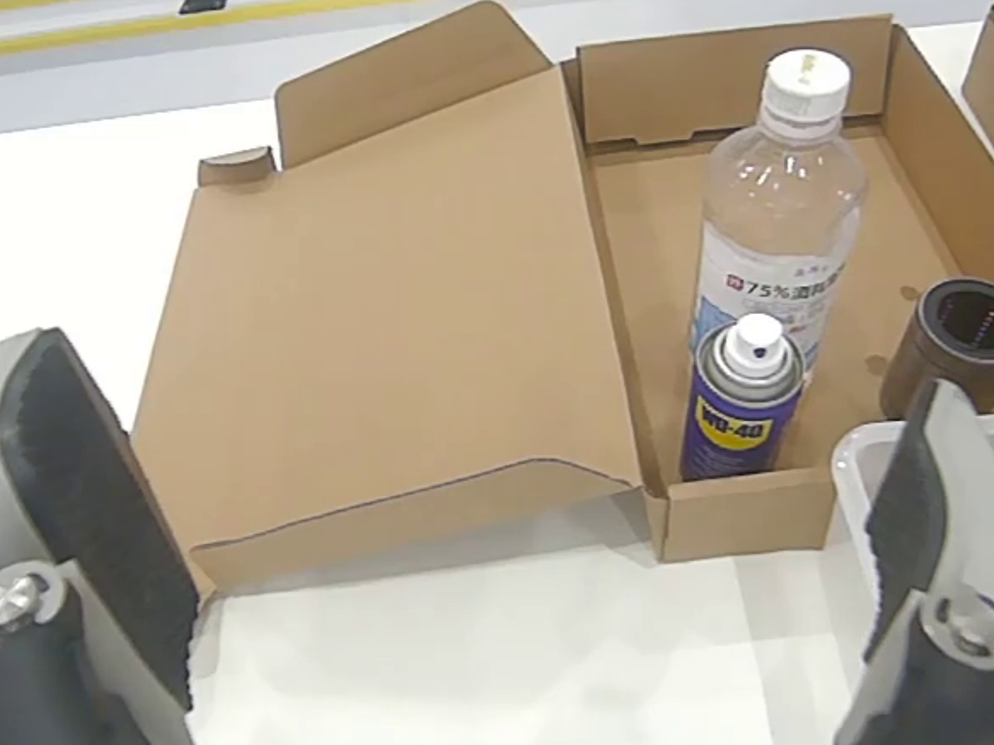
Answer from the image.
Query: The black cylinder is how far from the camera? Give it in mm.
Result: 352 mm
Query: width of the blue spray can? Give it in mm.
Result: 43 mm
